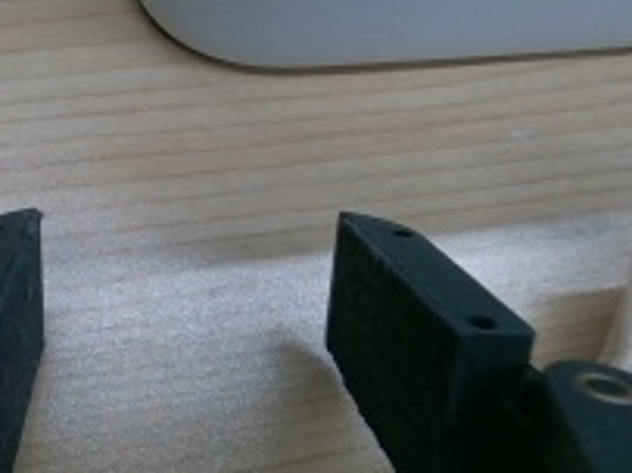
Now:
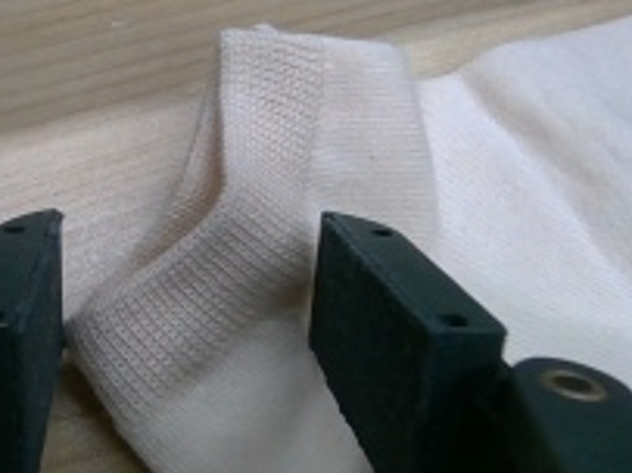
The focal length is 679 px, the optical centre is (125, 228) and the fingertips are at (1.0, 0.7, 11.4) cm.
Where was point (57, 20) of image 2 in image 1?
[454, 121]
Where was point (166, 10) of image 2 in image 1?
[569, 125]
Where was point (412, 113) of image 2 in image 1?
out of view
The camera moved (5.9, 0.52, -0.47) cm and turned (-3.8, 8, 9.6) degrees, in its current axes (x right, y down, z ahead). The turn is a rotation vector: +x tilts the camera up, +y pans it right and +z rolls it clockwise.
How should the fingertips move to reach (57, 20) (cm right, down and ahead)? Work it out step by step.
Same point in image 1: (454, 121)
Lens distortion: small
Corrected for the turn = (454, 121) rotated by (3.8, -8, -9.6) degrees = (323, 38)
Shift in x = 323 − 57 = 266 px
Pixels from centre = 323 − 125 = 198 px
Depth = (focal length × move right − pixels from centre × move ahead) / shift = (679 × 5.9 − 198 × (-0.47)) / 266 = (4006.1 − (-93.06)) / 266 = 4099.16 / 266 = 15.4 cm
Right of the camera = (x − centre x) × depth / focal length = (57 − 125) × 15.4 / 679 = -1.5 cm
Down from the camera = (y − centre y) × depth / focal length = (20 − 228) × 15.4 / 679 = -4.7 cm
From the fingertips = (right, down, depth) − fingertips = (-1.5, -4.7, 15.4) − (1.0, 0.7, 11.4) = (-2.5, -5.4, 4.0) cm
Between the fingers? no
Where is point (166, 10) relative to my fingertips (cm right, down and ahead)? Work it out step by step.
Same point in image 1: (569, 125)
Lens distortion: small
Corrected for the turn = (569, 125) rotated by (3.8, -8, -9.6) degrees = (425, 27)
Shift in x = 425 − 166 = 259 px
Pixels from centre = 425 − 125 = 300 px
Depth = (focal length × move right − pixels from centre × move ahead) / shift = (679 × 5.9 − 300 × (-0.47)) / 259 = (4006.1 − (-141)) / 259 = 4147.1 / 259 = 16.0 cm
Right of the camera = (x − centre x) × depth / focal length = (166 − 125) × 16.0 / 679 = 1.0 cm
Down from the camera = (y − centre y) × depth / focal length = (10 − 228) × 16.0 / 679 = -5.1 cm
From the fingertips = (right, down, depth) − fingertips = (1.0, -5.1, 16.0) − (1.0, 0.7, 11.4) = (0.0, -5.8, 4.6) cm
Between the fingers? no
